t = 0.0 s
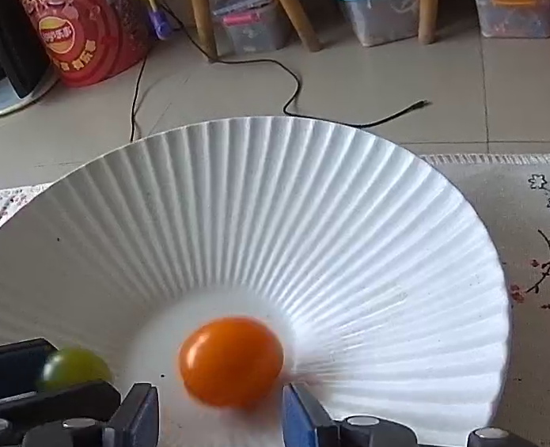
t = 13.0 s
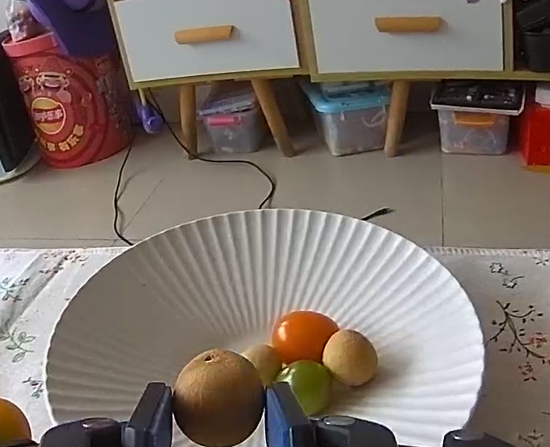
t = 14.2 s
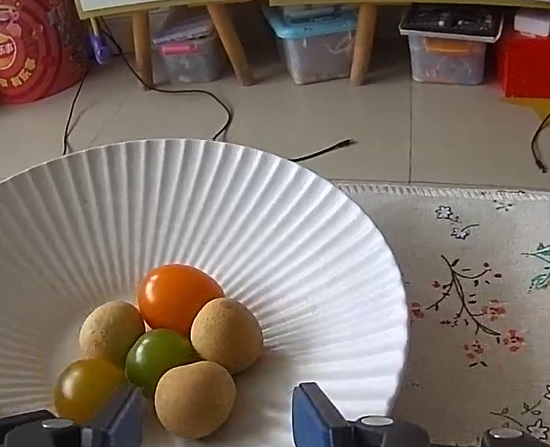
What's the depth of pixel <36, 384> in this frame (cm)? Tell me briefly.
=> The distance between the lens and pixel <36, 384> is 21.4 centimeters.
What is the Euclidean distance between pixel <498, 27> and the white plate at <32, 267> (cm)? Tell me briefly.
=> Pixel <498, 27> and the white plate at <32, 267> are 94.7 centimeters apart.
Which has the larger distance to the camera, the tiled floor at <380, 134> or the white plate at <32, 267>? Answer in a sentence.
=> Between the tiled floor at <380, 134> and the white plate at <32, 267>, the greater distance from the camera belongs to the tiled floor.
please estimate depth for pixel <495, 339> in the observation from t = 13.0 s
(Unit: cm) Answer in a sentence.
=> The camera sees pixel <495, 339> in the observation from t = 13.0 s at a depth of 30.5 centimeters.
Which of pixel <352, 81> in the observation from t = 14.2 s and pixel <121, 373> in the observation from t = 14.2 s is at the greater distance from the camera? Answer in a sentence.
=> Comparing pixel <352, 81> in the observation from t = 14.2 s with pixel <121, 373> in the observation from t = 14.2 s, the object at greater depth is pixel <352, 81> in the observation from t = 14.2 s.
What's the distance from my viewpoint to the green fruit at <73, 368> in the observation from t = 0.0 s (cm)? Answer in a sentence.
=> The distance between the lens and the green fruit at <73, 368> in the observation from t = 0.0 s is 17.6 centimeters.
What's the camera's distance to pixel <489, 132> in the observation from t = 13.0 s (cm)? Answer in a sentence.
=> Seen from the camera, pixel <489, 132> in the observation from t = 13.0 s lies at a depth of 111.3 centimeters.
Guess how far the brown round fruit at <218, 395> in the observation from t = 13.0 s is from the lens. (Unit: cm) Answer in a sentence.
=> The brown round fruit at <218, 395> in the observation from t = 13.0 s lies at roughly 12.6 centimeters from the camera.
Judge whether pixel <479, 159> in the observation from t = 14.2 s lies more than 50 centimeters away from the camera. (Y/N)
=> Y
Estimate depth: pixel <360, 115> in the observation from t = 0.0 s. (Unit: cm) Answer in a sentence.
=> The distance from the camera to pixel <360, 115> in the observation from t = 0.0 s comes out to 92.6 centimeters.
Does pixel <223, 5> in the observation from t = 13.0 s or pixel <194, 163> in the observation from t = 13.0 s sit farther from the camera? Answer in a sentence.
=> In terms of distance to the camera, between pixel <223, 5> in the observation from t = 13.0 s and pixel <194, 163> in the observation from t = 13.0 s the larger belongs to pixel <194, 163> in the observation from t = 13.0 s.
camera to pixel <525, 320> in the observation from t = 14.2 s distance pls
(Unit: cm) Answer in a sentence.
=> The z-distance from the camera to pixel <525, 320> in the observation from t = 14.2 s is 22.7 centimeters.
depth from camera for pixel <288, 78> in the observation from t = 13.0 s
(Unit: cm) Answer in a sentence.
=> From the lens, pixel <288, 78> in the observation from t = 13.0 s is about 119.9 centimeters away.
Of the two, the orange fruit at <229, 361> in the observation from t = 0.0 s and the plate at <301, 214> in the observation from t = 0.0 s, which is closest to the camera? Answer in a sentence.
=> Of the orange fruit at <229, 361> in the observation from t = 0.0 s and the plate at <301, 214> in the observation from t = 0.0 s, nearest the camera position is the orange fruit.
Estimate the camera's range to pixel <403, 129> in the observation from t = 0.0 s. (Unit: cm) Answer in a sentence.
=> The camera is separated from pixel <403, 129> in the observation from t = 0.0 s by 87.3 centimeters.
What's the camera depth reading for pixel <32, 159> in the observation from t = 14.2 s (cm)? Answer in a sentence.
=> The range from the camera to pixel <32, 159> in the observation from t = 14.2 s is 106.6 centimeters.
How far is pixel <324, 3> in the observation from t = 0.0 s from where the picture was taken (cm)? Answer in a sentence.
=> The camera is separated from pixel <324, 3> in the observation from t = 0.0 s by 110.5 centimeters.
